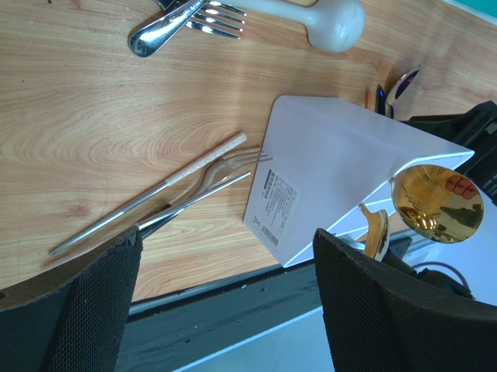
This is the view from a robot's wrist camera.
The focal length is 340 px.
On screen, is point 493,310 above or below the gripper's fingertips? below
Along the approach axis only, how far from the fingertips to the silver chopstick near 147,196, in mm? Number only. 93
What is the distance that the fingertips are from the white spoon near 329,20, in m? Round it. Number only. 0.21
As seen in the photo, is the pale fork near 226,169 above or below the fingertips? above
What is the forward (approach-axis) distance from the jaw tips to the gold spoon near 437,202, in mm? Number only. 35
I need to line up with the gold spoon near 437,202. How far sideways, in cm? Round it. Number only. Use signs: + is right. 12
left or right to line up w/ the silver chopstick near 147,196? left
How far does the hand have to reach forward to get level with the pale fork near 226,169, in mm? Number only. 123
